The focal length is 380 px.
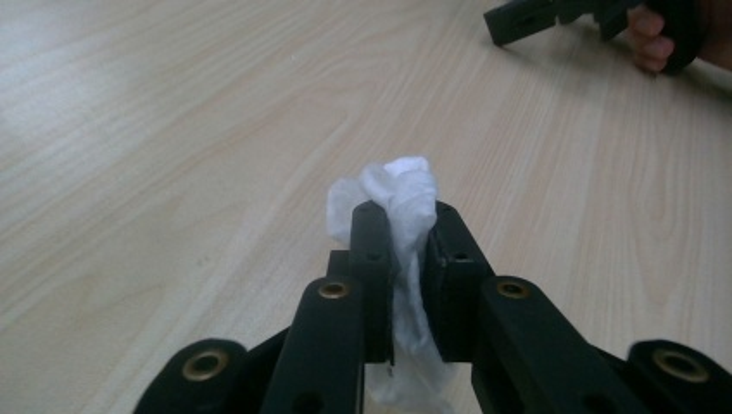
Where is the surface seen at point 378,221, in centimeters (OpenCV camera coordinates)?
(0.3, 0.4, 9.3)

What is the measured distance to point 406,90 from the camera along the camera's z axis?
0.685 feet

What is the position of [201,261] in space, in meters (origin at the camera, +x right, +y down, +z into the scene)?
(-0.059, 0.019, 0.133)

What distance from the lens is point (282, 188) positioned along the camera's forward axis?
0.516 ft

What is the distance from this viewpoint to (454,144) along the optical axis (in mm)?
190

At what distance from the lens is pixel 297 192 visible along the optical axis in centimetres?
15.7

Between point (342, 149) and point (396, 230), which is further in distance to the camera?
point (342, 149)

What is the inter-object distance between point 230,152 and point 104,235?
5.7 cm

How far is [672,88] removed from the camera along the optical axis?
0.255 m

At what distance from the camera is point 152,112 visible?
0.169 meters

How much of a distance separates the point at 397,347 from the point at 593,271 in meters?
0.112

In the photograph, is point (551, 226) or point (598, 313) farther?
point (551, 226)

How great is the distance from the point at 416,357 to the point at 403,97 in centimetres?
15.2

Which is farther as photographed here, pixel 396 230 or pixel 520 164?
pixel 520 164

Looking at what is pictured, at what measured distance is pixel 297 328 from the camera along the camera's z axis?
0.062 metres

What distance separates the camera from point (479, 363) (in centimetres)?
7.7

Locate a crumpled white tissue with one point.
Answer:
[397, 185]

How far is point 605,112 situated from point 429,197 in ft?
0.626
